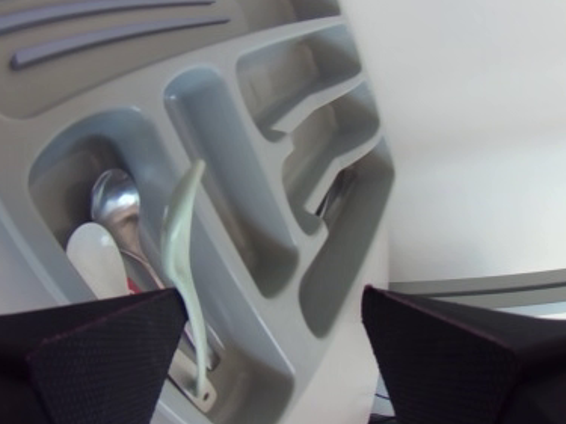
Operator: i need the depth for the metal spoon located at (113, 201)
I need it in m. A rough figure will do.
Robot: 0.14 m
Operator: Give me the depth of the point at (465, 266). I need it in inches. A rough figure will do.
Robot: 28 in
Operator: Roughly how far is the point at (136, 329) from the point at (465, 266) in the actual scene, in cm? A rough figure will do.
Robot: 80 cm
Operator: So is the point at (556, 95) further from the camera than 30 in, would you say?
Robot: no
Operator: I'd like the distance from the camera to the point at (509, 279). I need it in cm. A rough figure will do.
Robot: 45 cm
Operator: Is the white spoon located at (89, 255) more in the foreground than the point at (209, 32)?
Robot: yes
